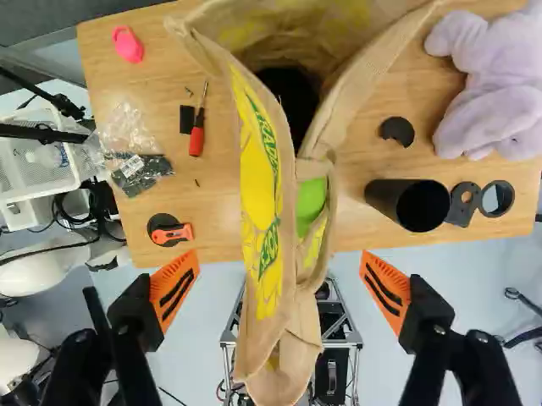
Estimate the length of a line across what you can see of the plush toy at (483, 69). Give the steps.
Physical size ≈ 24.7 cm
Edges: (483, 19), (483, 157)
Size in the image = 157 - 19 = 138 px
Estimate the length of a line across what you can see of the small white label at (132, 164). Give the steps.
Physical size ≈ 5.5 cm
Edges: (123, 172), (141, 158)
Size in the image = √((141 - 123)² + (172 - 158)²) = 23 px
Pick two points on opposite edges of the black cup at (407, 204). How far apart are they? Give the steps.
Physical size ≈ 8.3 cm
Edges: (407, 179), (407, 229)
Size in the image = 229 - 179 = 50 px
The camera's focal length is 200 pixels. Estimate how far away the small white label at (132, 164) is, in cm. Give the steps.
Depth = focal length × physical size / size in the image = 200 × 5.5 / 23 = 47.8 cm
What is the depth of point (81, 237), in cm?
64.1
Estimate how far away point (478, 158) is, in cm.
42.5
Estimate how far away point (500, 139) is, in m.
0.324
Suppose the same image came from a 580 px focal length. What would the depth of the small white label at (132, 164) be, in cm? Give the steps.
Depth = focal length × physical size / size in the image = 580 × 5.5 / 23 = 138.7 cm
